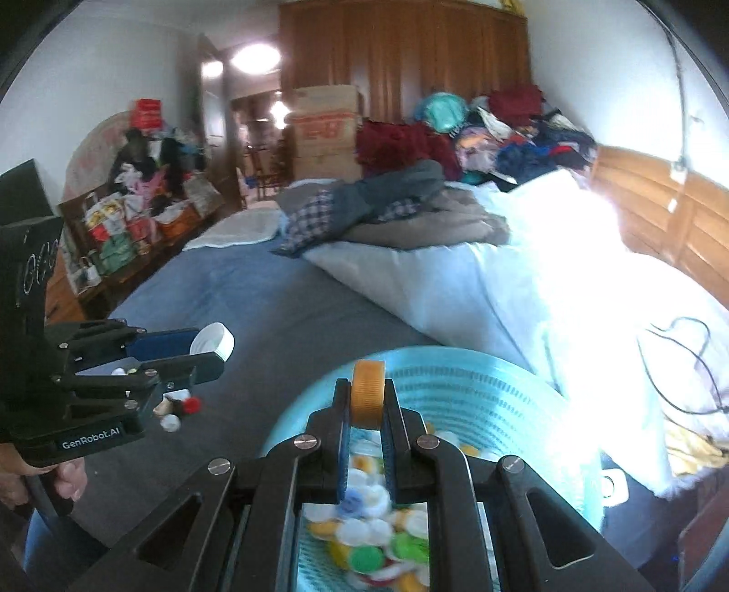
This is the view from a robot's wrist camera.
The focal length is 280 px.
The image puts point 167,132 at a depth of 1.416 meters.
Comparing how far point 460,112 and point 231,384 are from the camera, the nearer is point 231,384.
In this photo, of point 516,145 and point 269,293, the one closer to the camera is point 269,293.
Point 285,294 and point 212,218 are 1.665 meters apart.
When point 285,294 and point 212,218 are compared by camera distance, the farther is point 212,218.
